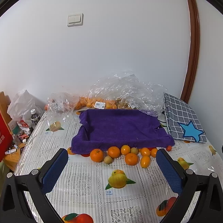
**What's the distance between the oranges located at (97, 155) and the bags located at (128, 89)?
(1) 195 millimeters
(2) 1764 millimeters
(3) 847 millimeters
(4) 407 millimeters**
4

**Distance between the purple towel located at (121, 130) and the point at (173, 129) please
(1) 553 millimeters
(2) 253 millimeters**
2

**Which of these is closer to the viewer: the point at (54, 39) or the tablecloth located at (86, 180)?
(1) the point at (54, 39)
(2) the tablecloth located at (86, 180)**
2

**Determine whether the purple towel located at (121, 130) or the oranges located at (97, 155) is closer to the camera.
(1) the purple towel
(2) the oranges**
2

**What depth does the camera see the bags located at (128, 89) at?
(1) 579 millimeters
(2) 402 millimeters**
1

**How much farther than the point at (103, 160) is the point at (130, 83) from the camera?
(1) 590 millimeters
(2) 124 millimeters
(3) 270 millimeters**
3

